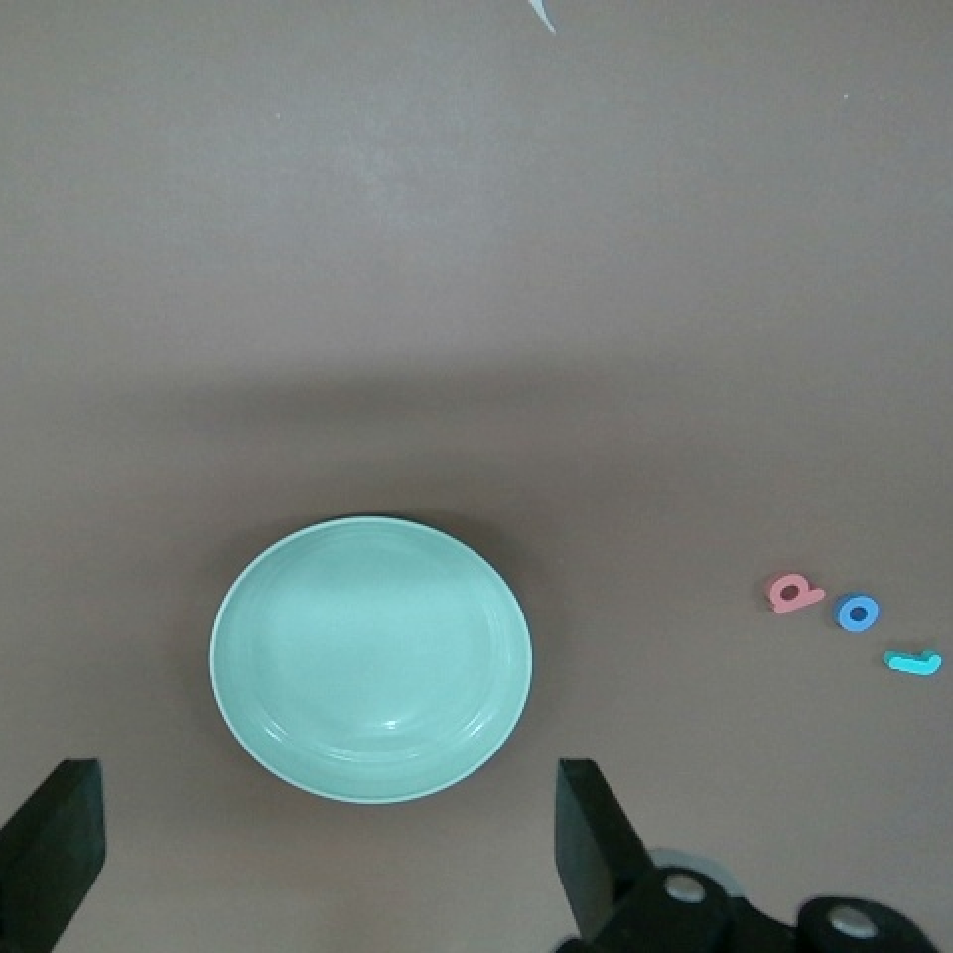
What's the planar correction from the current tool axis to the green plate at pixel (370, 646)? Right by 0.4 centimetres and down by 7.0 centimetres
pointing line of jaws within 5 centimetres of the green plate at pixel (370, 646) No
